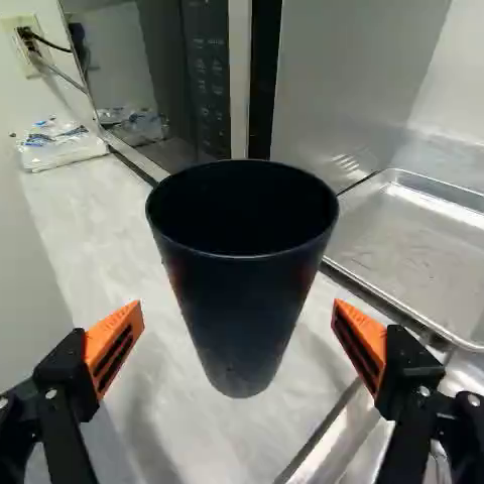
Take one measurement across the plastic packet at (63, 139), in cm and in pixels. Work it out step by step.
Actual span ≈ 15.6 cm
Edge pixels: (19, 151), (91, 133)
Span in the image = √((91 − 19)² + (151 − 133)²) = 74 px
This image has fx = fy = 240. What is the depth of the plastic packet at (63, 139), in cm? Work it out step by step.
Depth = focal length × actual span ÷ span in the image = 240 × 15.6 ÷ 74 = 50.6 cm
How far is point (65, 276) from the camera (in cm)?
31.1
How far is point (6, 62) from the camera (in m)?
0.486
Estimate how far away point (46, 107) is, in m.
0.571
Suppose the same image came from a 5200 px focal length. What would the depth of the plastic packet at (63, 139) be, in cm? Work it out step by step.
Depth = focal length × actual span ÷ span in the image = 5200 × 15.6 ÷ 74 = 1096.2 cm
